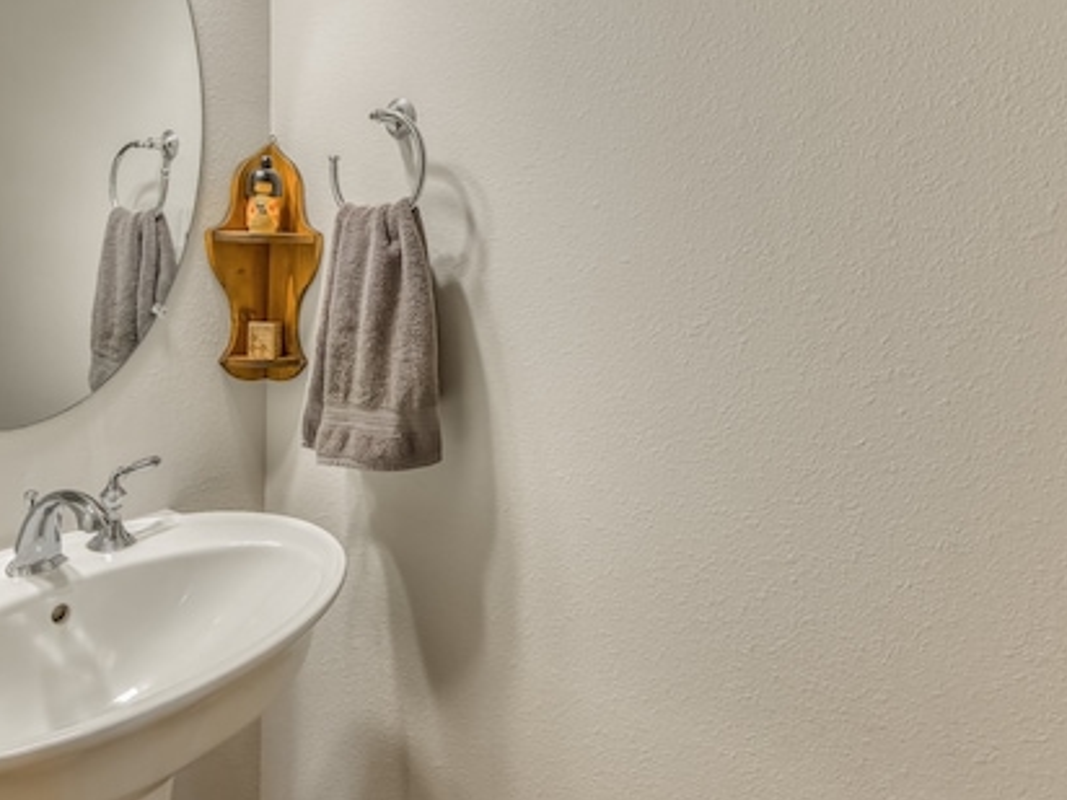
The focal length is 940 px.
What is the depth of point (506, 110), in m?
1.171
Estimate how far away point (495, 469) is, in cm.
118.6
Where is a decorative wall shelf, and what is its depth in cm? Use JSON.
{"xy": [265, 270], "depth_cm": 140.6}
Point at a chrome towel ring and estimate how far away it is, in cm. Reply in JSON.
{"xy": [394, 128], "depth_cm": 124.5}
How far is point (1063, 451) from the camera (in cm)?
85.5
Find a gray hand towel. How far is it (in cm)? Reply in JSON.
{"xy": [376, 345], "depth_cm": 118.3}
